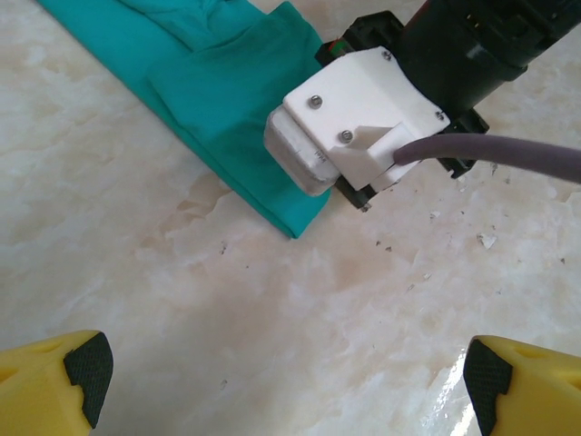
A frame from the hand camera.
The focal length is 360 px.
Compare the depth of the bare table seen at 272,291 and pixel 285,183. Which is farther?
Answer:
pixel 285,183
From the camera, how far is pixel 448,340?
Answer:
22.8 cm
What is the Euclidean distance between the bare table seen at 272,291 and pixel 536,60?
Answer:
40.9 cm
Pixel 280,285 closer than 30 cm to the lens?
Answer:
yes
